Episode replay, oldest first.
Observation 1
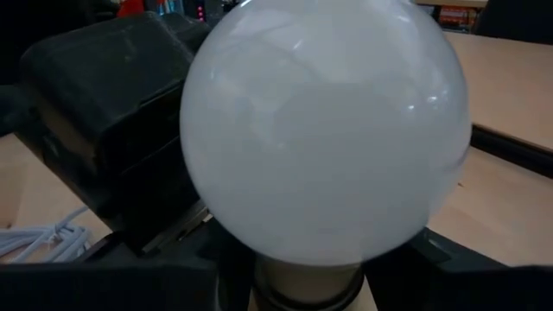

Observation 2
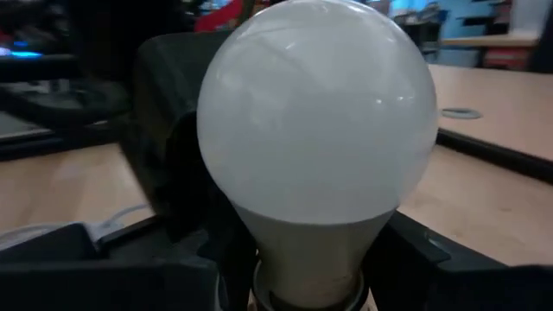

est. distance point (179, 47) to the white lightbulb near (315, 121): 6.8 centimetres
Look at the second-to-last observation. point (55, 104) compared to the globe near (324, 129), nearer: the globe near (324, 129)
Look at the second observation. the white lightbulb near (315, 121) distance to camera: 5.8 centimetres
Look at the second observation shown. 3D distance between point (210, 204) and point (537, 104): 77.8 centimetres
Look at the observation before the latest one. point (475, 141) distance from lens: 36.3 centimetres
